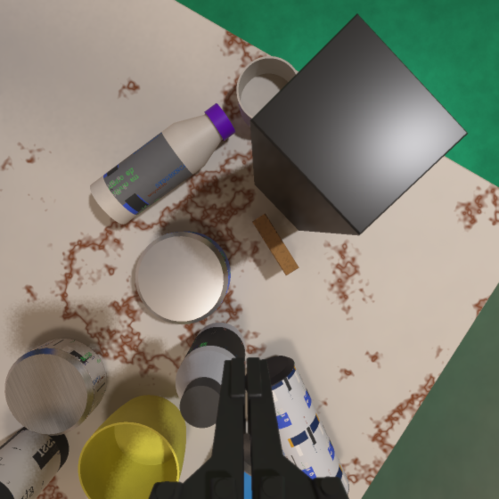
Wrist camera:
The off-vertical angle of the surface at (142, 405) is 6°.
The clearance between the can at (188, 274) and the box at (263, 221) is 4 cm.
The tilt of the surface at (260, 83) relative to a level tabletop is 0°.
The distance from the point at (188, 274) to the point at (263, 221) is 8 cm.
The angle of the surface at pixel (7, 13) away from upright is 90°.
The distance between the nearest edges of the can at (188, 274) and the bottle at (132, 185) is 3 cm.
